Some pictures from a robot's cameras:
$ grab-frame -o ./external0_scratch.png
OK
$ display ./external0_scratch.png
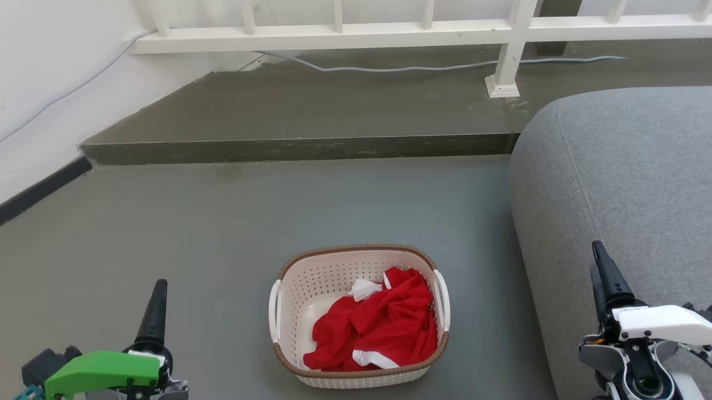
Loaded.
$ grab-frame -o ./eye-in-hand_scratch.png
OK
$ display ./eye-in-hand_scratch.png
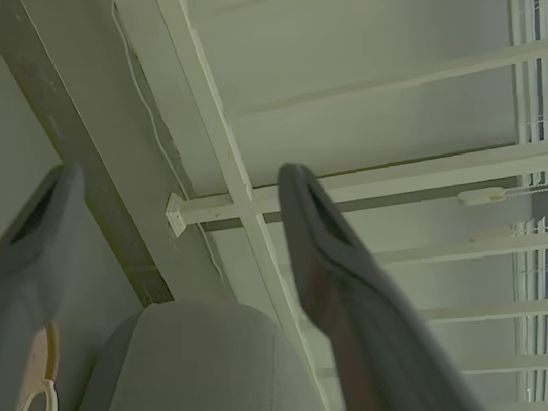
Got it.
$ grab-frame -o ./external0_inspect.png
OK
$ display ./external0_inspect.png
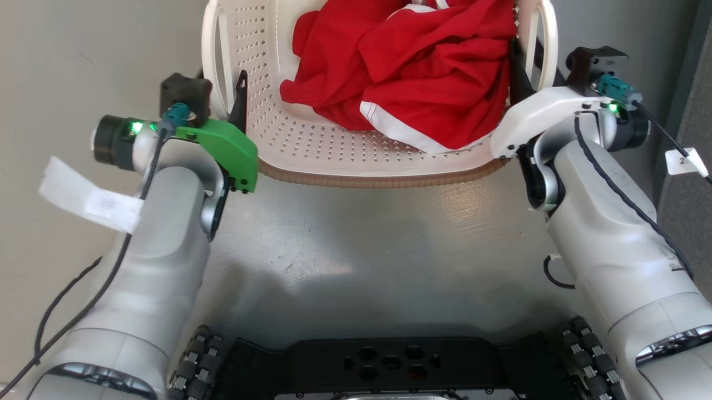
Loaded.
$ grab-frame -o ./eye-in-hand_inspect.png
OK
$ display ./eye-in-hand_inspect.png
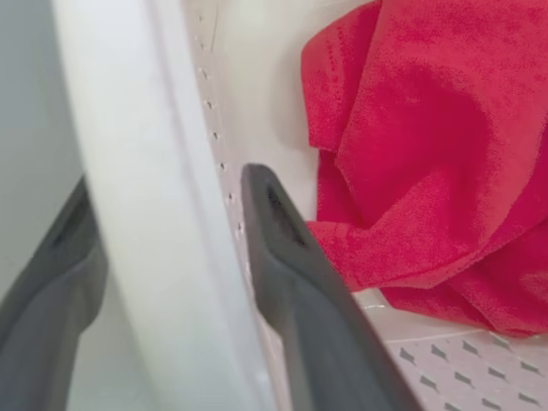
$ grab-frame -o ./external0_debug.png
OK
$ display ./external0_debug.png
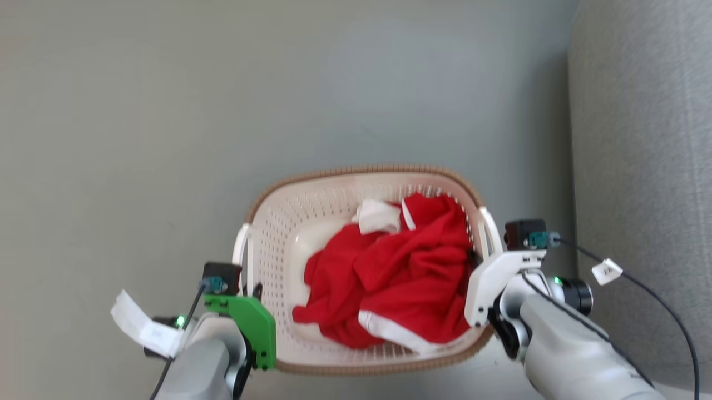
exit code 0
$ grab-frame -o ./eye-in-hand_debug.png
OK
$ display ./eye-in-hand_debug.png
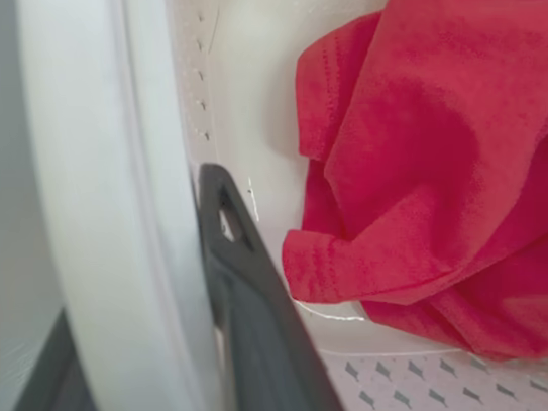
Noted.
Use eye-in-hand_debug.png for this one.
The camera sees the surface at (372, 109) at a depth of seventeen centimetres.
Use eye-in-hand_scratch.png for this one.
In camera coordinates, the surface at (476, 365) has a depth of one hundred thirty-one centimetres.
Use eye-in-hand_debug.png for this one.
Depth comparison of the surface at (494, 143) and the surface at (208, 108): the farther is the surface at (208, 108).
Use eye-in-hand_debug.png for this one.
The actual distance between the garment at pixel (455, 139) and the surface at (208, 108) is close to eight centimetres.
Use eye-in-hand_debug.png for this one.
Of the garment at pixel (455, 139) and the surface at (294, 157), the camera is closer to the garment at pixel (455, 139).
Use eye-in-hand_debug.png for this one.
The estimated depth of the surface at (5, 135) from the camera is twenty-one centimetres.
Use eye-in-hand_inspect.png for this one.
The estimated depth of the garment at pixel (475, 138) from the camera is sixteen centimetres.
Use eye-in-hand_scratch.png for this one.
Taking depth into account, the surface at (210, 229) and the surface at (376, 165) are forty-three centimetres apart.
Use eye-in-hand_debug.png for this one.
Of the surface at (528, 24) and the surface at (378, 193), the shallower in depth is the surface at (528, 24).
